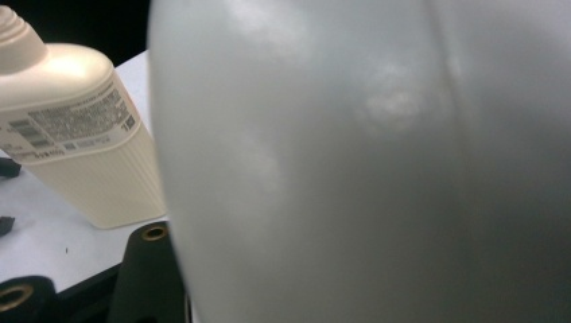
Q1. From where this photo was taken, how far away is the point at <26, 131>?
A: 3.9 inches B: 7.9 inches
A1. B

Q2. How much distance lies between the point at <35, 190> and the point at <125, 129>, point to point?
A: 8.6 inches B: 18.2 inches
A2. A

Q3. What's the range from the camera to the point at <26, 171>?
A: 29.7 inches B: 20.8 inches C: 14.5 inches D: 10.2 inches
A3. C

